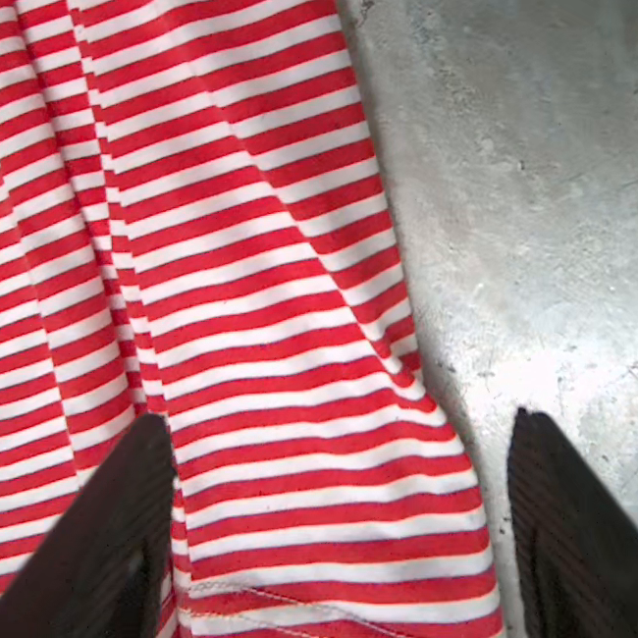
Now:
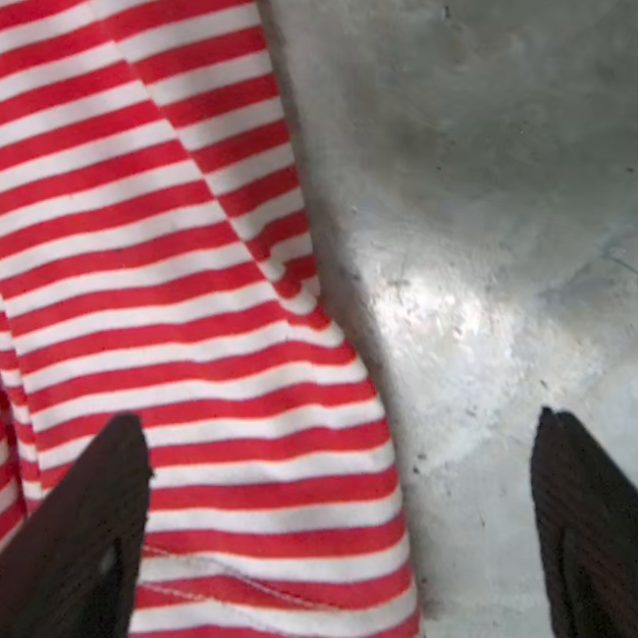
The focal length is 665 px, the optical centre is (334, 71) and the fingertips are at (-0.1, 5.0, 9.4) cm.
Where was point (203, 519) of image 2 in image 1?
[326, 572]
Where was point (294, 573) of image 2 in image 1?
[406, 616]
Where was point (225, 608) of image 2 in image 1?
out of view
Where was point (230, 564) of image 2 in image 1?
[350, 610]
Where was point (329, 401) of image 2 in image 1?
[432, 472]
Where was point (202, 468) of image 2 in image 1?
[326, 528]
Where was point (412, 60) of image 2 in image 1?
[495, 200]
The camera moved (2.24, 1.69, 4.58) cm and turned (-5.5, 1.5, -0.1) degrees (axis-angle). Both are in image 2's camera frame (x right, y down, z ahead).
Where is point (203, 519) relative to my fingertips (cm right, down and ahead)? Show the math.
Same point in image 1: (326, 572)
Lens distortion: small
Corrected for the turn = (326, 572) rotated by (5.5, -1.5, 0.1) degrees = (309, 479)
Shift in x = 309 - 203 = 106 px
Pixels from centre = 309 - 334 = -25 px
Depth = (focal length · move right - pixels from centre · move ahead) / shift = (665 · 2.24 - (-25) · 4.58) / 106 = (1489.6 - (-114.5)) / 106 = 1604.1 / 106 = 15.1 cm
Right of the camera ≈ -3.0 cm
Down from the camera ≈ 9.6 cm
Offset = (right, down, depth) - fingertips = (-3.0, 9.6, 15.1) - (-0.1, 5.0, 9.4) = (-2.9, 4.6, 5.7) cm
Between the fingers? no
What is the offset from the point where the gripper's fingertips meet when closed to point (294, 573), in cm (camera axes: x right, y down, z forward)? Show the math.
Same point in image 1: (406, 616)
Lens distortion: small
Corrected for the turn = (406, 616) rotated by (5.5, -1.5, 0.1) degrees = (383, 516)
Shift in x = 383 - 294 = 89 px
Pixels from centre = 383 - 334 = 49 px
Depth = (focal length · move right - pixels from centre · move ahead) / shift = (665 · 2.24 - 49 · 4.58) / 89 = (1489.6 - 224.42) / 89 = 1265.18 / 89 = 14.2 cm
Right of the camera ≈ -0.9 cm
Down from the camera ≈ 10.1 cm
Offset = (right, down, depth) - fingertips = (-0.9, 10.1, 14.2) - (-0.1, 5.0, 9.4) = (-0.8, 5.1, 4.8) cm
Between the fingers? no
